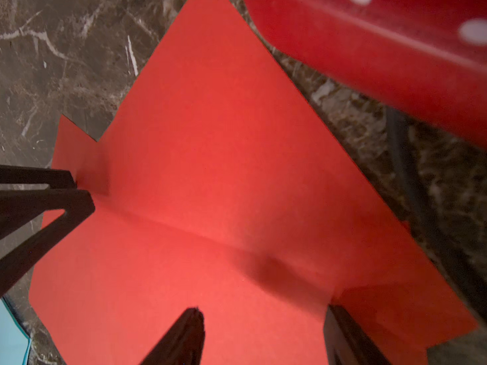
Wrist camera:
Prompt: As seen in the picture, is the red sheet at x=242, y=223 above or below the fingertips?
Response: above

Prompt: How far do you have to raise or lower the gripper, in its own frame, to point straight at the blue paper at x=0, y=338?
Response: down by 17.8 cm

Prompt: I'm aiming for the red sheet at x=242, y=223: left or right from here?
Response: left

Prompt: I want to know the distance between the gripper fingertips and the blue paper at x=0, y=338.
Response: 37.7 cm

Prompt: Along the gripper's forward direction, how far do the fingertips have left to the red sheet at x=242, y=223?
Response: 3.3 cm

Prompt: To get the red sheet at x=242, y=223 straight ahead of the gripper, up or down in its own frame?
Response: up

